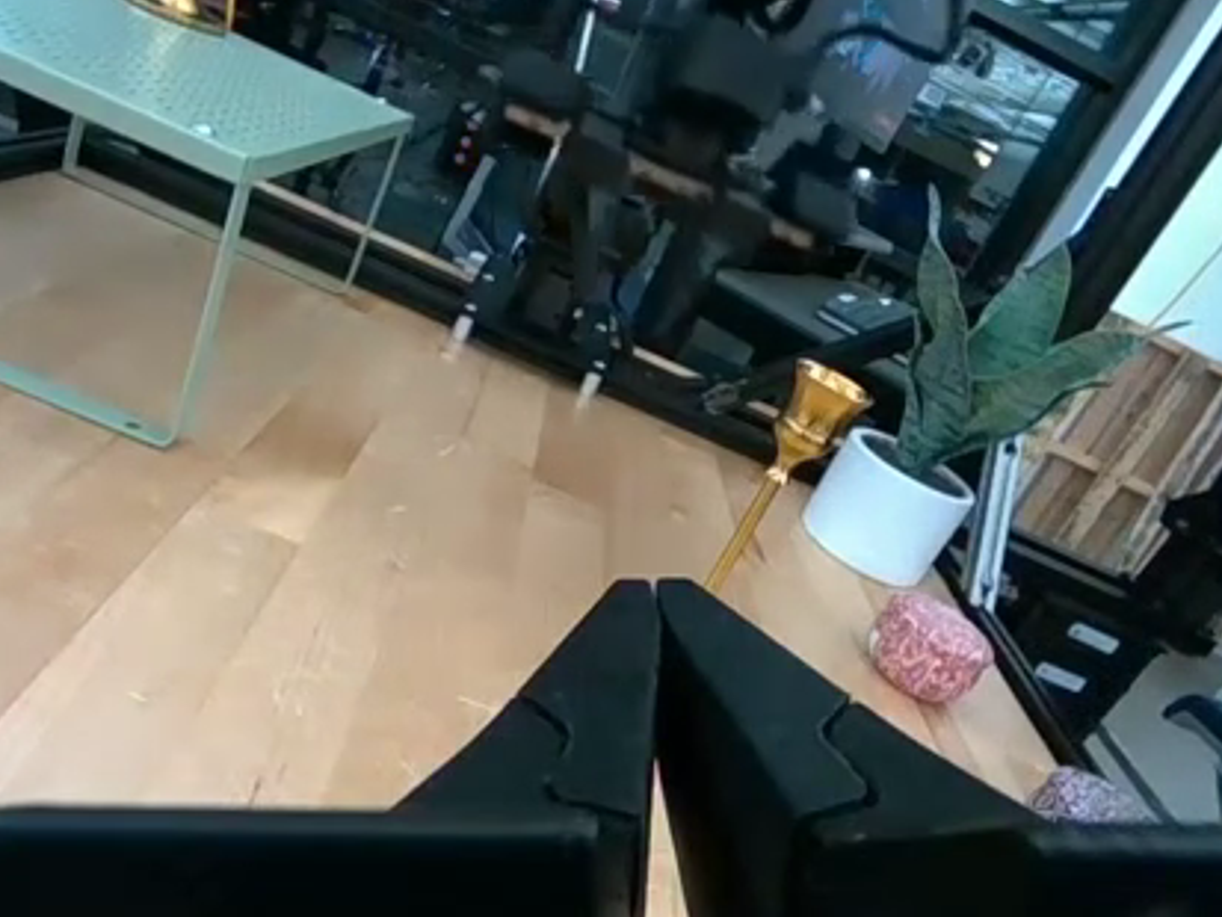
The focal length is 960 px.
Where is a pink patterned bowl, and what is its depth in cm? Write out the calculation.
Pixel: (927, 649)
Edges: (884, 606), (966, 687)
Size in pixels = sqrt((966 - 884)^2 + (687 - 606)^2) = 115 px
Real size ≈ 6.0 cm
Distance = focal length * real size / size in pixels = 960 * 6.0 / 115 = 50.1 cm
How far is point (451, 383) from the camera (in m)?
0.638
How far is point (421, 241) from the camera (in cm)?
79.7
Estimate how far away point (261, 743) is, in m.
0.302
